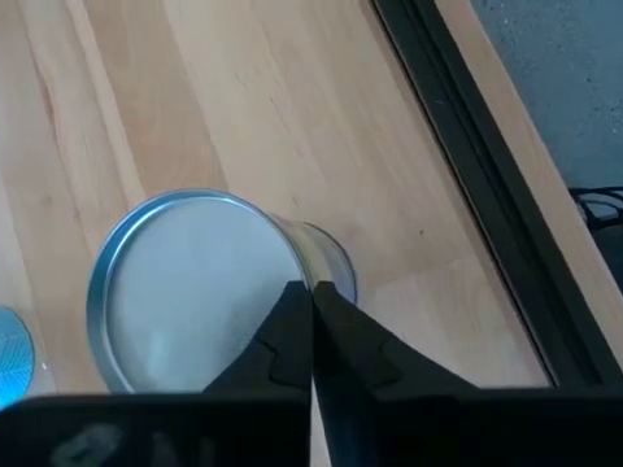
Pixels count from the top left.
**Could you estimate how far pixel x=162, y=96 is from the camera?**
21.8 centimetres.

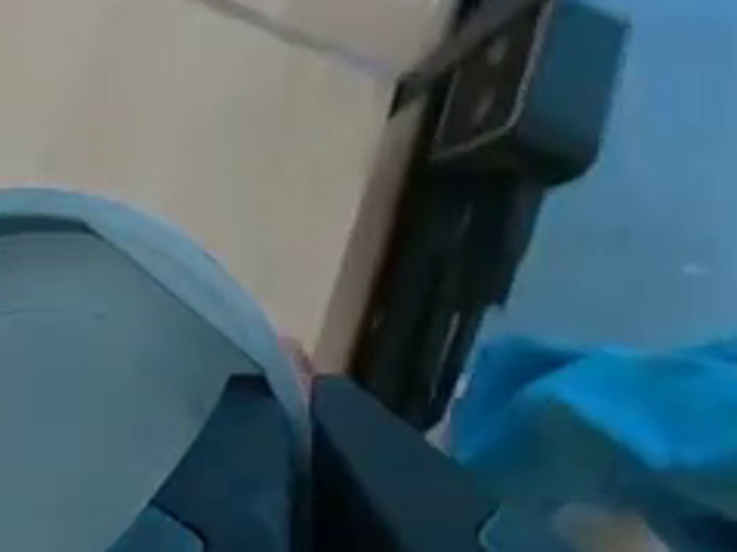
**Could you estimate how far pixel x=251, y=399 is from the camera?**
9.8 centimetres.

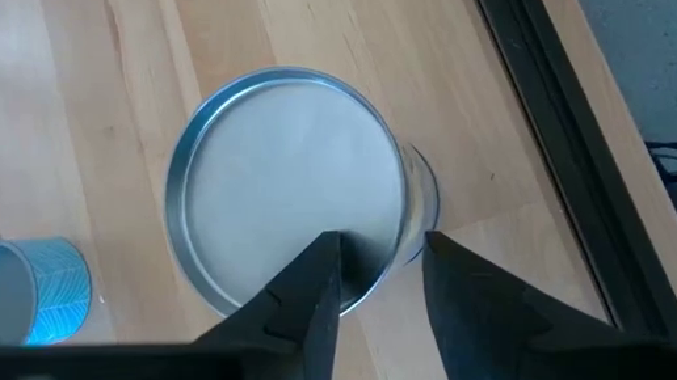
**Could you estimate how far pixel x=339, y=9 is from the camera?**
20.3 centimetres.

